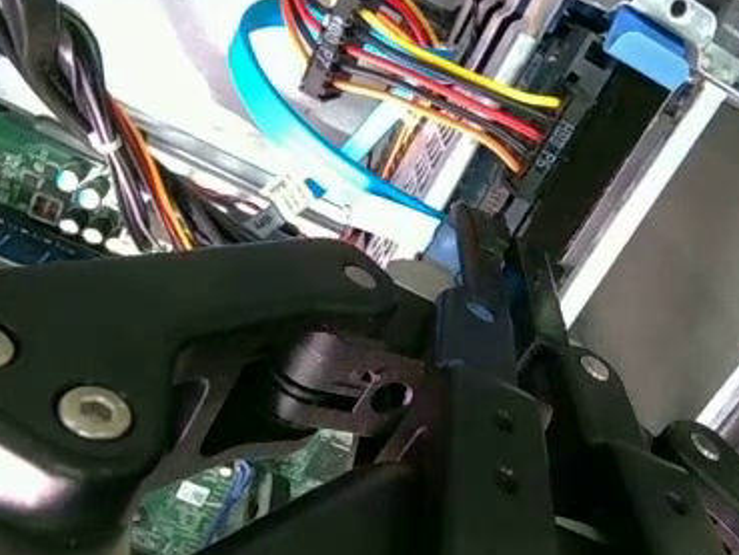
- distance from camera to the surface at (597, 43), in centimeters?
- 16.0 centimeters.
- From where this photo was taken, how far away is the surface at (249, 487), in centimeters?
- 34.9 centimeters.
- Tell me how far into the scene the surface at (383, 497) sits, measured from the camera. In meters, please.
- 0.087 meters.
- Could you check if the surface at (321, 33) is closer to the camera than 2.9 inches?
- Nope.
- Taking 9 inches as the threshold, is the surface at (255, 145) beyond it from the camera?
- Yep.
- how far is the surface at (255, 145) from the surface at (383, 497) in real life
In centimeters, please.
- 25.4 centimeters.
